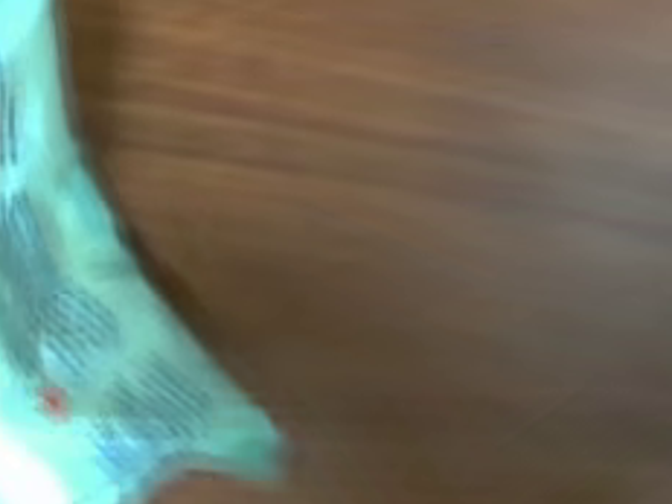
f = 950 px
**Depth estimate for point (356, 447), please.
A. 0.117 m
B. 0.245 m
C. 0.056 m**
B. 0.245 m

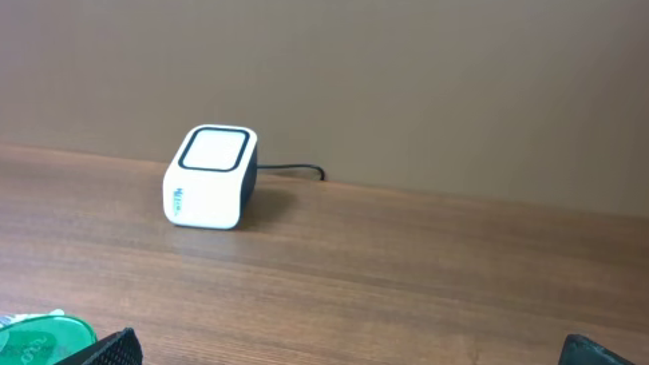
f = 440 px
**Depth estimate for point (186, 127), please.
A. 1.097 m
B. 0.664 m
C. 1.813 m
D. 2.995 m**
B. 0.664 m

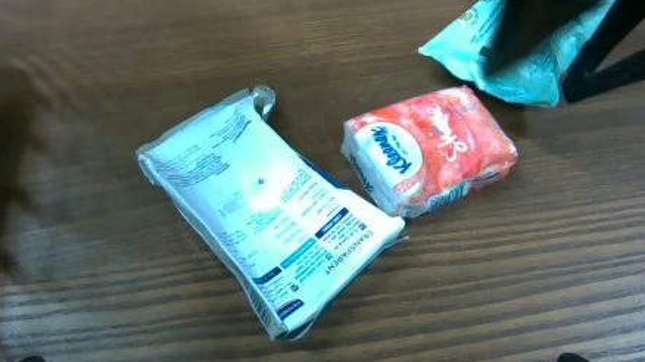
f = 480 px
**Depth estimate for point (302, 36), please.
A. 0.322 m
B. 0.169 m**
A. 0.322 m

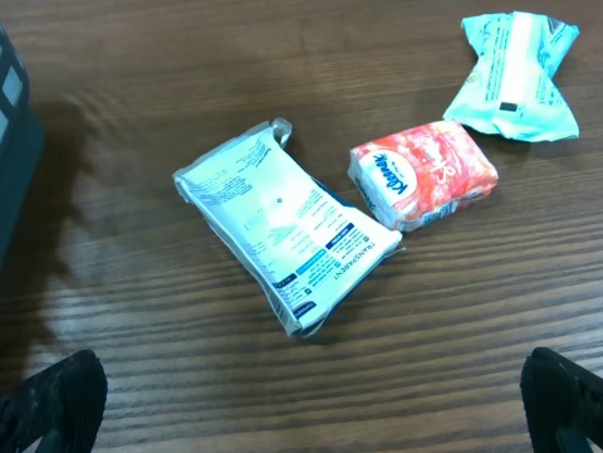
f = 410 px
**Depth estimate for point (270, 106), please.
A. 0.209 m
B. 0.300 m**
B. 0.300 m

